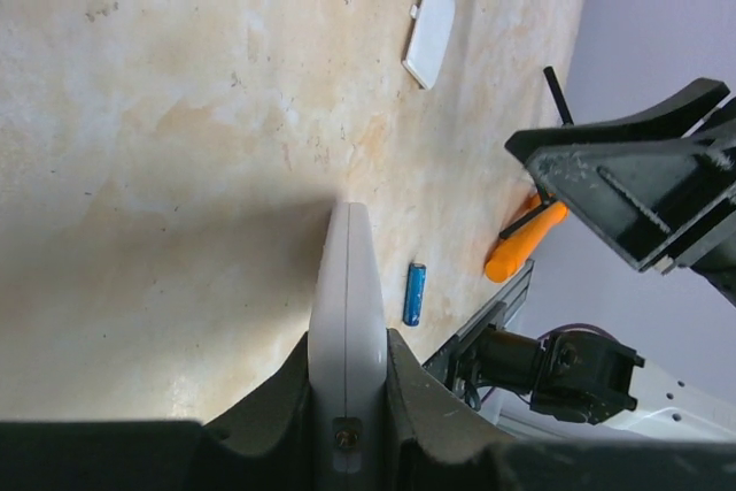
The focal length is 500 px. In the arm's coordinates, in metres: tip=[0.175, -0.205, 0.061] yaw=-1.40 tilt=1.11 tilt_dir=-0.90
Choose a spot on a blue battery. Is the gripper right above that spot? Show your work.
Blue battery: pixel (417, 269)
Spot straight below the gripper: (224, 301)
Error right in the picture ≈ 0.164 m
Error up in the picture ≈ -0.050 m, ignoring height (the point only appears above the landing spot because of the viewpoint)
Picture right, in the arm's axes = (cos(yaw), sin(yaw)) = (cos(-1.40), sin(-1.40)) = (0.170, -0.985)
Picture up, in the arm's axes = (-sin(yaw), cos(yaw)) = (0.985, 0.170)
Move = error right × picture right + error up × picture up = 0.164 × (0.170, -0.985) + (-0.050) × (0.985, 0.170) = (-0.021, -0.170) m
Goal = tip + move = (0.175, -0.205) + (-0.021, -0.170) = (0.154, -0.375) m
Length of the move = √((-0.021)² + (-0.170)²) = 0.171 m
Lined up (within 0.02 m)? 0.171 ≥ 0.02, so no
